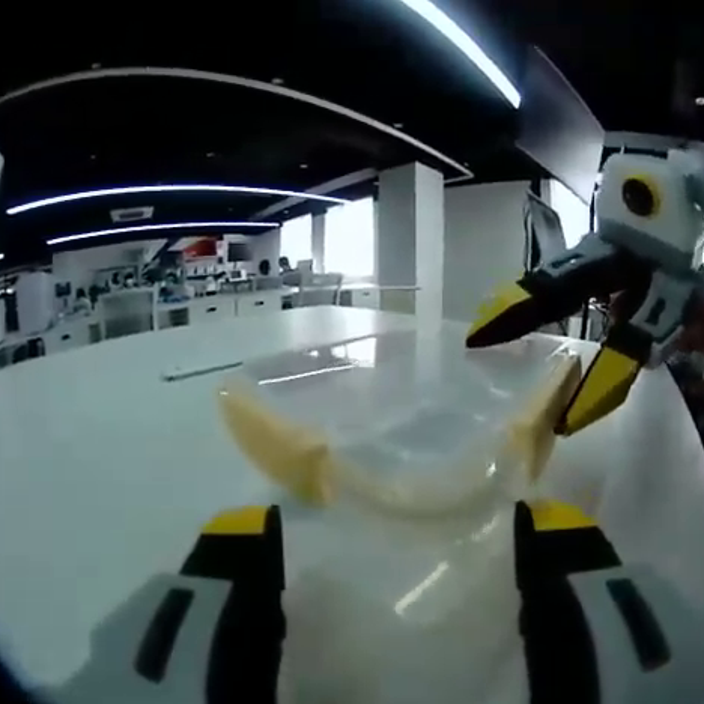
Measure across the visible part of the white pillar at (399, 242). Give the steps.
Real span ≈ 105.7 cm
Endpoints: (376, 242), (443, 242)
Apparent span = 443 - 376 = 67 px
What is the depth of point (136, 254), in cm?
470.7
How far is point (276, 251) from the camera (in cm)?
590.0
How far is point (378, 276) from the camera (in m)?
4.979
